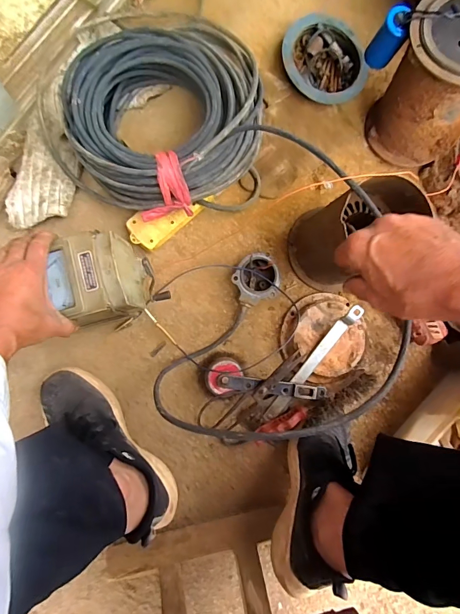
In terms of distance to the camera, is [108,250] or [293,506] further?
[293,506]

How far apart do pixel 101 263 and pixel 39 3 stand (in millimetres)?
562

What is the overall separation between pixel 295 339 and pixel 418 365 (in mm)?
243

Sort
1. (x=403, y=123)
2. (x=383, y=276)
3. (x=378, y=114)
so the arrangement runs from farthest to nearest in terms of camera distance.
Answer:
(x=378, y=114)
(x=403, y=123)
(x=383, y=276)

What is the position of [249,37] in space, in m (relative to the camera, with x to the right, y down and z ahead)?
(0.034, -0.467, 0.651)

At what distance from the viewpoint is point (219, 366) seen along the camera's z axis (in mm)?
594

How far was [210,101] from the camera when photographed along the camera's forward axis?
1.788ft

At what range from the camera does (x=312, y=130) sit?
654mm

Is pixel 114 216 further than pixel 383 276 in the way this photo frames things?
Yes

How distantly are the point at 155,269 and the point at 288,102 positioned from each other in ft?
1.22

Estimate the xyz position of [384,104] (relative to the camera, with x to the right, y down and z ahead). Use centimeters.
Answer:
(26.1, -34.3, 63.5)

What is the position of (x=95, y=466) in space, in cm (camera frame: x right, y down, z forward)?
(-16.9, 20.1, 47.1)

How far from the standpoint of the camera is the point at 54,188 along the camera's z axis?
59.2 centimetres

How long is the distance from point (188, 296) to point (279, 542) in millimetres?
394

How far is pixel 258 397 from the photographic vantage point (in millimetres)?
590

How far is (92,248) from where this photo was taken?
0.47 m

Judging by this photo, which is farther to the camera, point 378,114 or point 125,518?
point 378,114

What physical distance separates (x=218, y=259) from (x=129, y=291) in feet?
0.64

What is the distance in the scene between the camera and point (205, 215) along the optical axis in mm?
637

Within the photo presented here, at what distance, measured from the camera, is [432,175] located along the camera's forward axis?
2.239 ft

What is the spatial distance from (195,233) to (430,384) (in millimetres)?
497

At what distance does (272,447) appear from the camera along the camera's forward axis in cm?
64.0

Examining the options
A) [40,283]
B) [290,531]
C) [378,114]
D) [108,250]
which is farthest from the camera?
[378,114]
